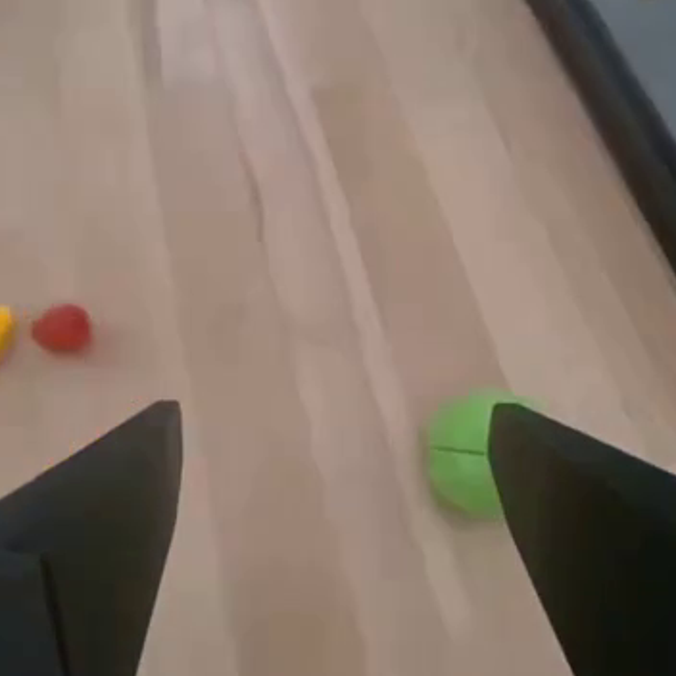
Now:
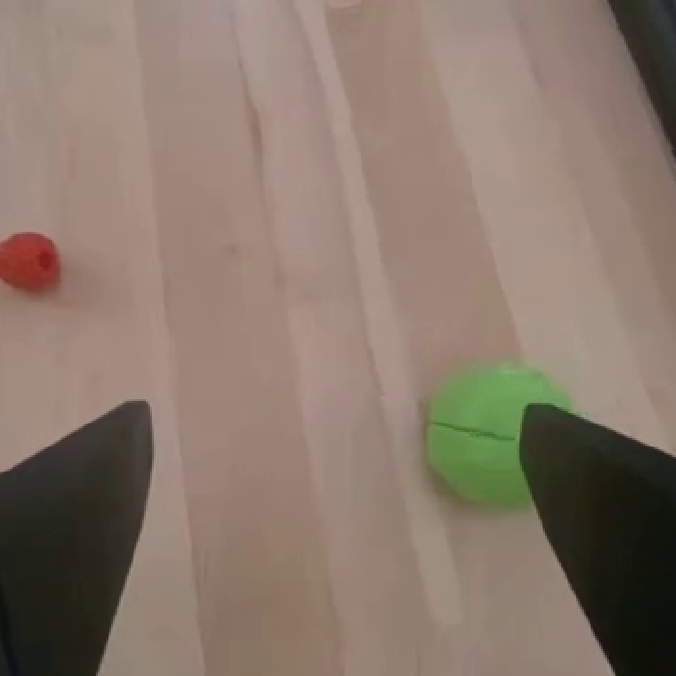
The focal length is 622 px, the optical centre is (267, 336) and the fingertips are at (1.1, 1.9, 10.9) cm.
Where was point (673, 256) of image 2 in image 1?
[640, 289]
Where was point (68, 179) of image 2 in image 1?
[93, 255]
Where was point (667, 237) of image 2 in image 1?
[634, 272]
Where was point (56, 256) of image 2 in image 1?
[89, 323]
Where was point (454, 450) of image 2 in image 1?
[448, 468]
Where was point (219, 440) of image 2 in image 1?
[240, 472]
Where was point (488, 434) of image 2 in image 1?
[477, 453]
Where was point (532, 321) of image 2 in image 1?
[515, 353]
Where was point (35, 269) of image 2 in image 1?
[71, 336]
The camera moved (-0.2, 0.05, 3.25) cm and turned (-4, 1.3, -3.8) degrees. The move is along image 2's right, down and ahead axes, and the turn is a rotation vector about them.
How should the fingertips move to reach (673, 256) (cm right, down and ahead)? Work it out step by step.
In image 1: (640, 289)
Lens distortion: small
With the camera's turn undone = (640, 289) rotated by (4, -1.3, 3.8) degrees = (627, 270)
Disparity in x = 627 - 673 = -46 px
Pixels from centre = 627 - 267 = 360 px
Depth = (focal length * move right - pixels from centre * move ahead) / disparity = (622 * (-0.2) - 360 * 3.25) / (-46) = (-124.4 - 1170) / (-46) = -1294.4 / (-46) = 28.1 cm
Right of the camera ≈ 18.7 cm
Down from the camera ≈ -3.6 cm
From the fingertips = (right, down, depth) - fingertips = (18.7, -3.6, 28.1) - (1.1, 1.9, 10.9) = (17.6, -5.5, 17.2) cm
Between the fingers? no
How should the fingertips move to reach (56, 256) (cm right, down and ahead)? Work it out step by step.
In image 1: (89, 323)
Lens distortion: small
With the camera's turn undone = (89, 323) rotated by (4, -1.3, 3.8) degrees = (75, 267)
Disparity in x = 75 - 56 = 19 px
Pixels from centre = 75 - 267 = -192 px
Depth = (focal length * move right - pixels from centre * move ahead) / disparity = (622 * (-0.2) - (-192) * 3.25) / 19 = (-124.4 - (-624)) / 19 = 499.6 / 19 = 26.3 cm
Right of the camera = (x - centre x) * depth / focal length = (56 - 267) * 26.3 / 622 = -8.9 cm
Down from the camera = (y - centre y) * depth / focal length = (256 - 336) * 26.3 / 622 = -3.4 cm
From the fingertips = (right, down, depth) - fingertips = (-8.9, -3.4, 26.3) - (1.1, 1.9, 10.9) = (-10.0, -5.3, 15.4) cm
Between the fingers? no
